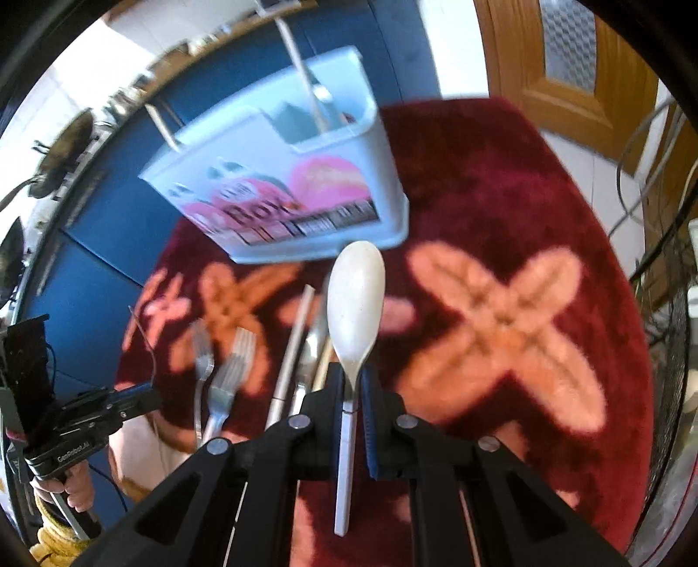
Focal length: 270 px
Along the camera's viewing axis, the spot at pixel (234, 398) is 185 mm out.
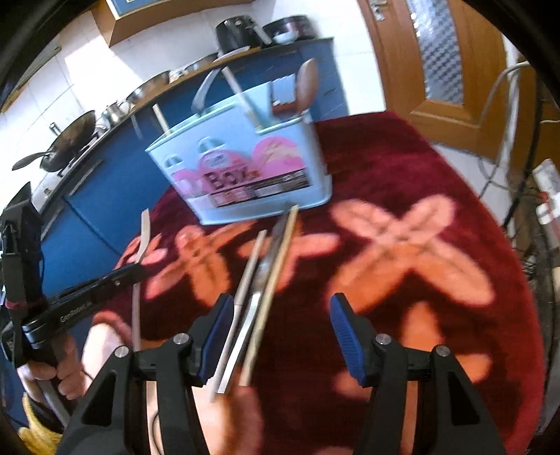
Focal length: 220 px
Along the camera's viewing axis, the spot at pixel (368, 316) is 139 mm out.
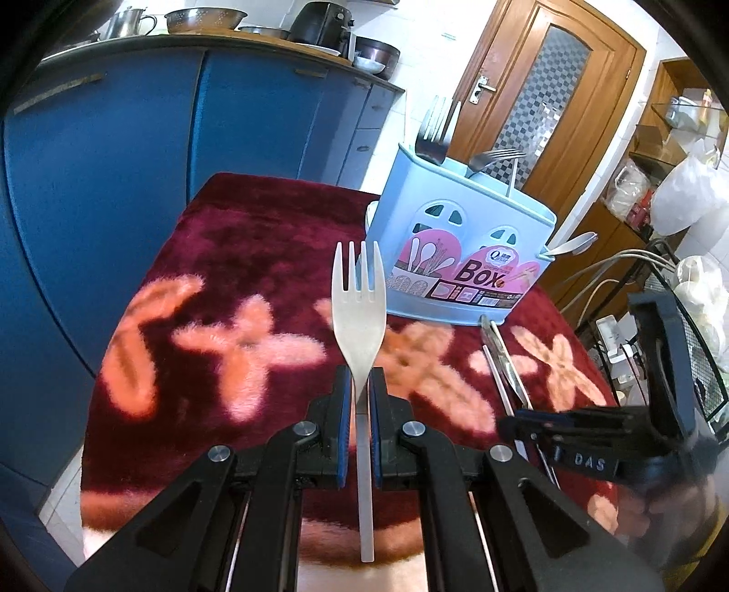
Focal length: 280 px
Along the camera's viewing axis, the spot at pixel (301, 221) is 327 mm out.
